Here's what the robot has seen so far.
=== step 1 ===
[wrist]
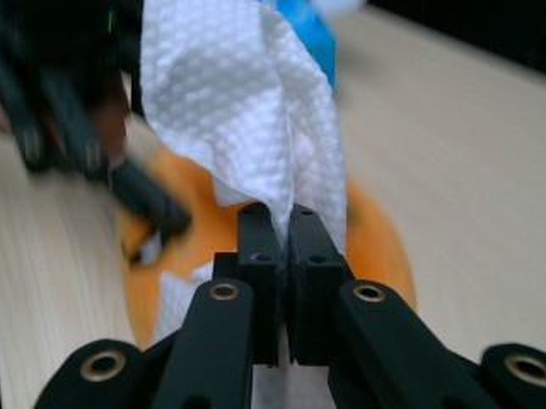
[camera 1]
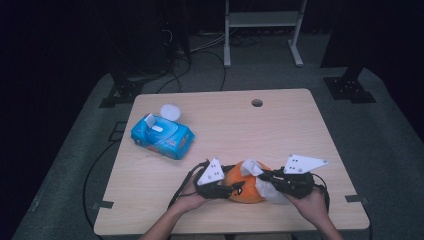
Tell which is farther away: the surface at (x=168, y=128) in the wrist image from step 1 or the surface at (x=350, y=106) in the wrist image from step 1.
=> the surface at (x=350, y=106) in the wrist image from step 1
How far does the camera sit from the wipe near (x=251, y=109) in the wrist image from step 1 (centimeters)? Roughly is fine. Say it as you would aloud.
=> ten centimetres
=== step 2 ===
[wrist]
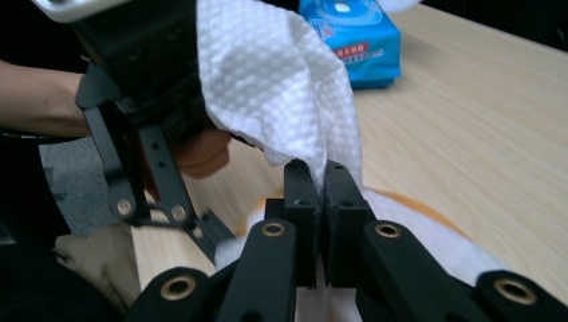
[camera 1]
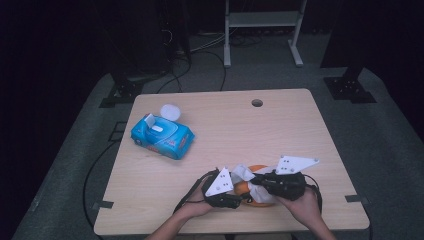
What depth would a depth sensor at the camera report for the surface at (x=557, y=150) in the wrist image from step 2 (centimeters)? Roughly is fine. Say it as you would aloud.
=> twenty-eight centimetres
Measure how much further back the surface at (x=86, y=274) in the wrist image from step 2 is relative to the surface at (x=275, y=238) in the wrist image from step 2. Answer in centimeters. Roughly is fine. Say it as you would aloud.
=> twenty-three centimetres
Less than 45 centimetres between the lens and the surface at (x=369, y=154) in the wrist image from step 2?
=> yes
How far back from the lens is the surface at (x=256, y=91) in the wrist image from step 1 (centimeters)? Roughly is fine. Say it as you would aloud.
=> ten centimetres
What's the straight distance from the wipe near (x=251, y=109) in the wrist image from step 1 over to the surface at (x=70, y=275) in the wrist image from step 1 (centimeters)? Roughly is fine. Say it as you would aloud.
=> nineteen centimetres
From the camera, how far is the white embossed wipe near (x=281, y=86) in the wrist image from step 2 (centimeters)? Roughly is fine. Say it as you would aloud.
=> nine centimetres
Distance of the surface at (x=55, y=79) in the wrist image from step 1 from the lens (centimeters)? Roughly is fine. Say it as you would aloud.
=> fifteen centimetres
